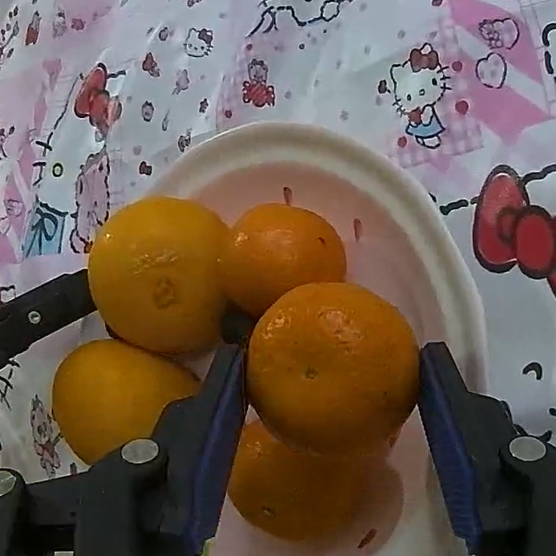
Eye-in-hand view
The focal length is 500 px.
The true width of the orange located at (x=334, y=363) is 3.8 cm.
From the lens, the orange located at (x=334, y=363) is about 10.1 cm away.
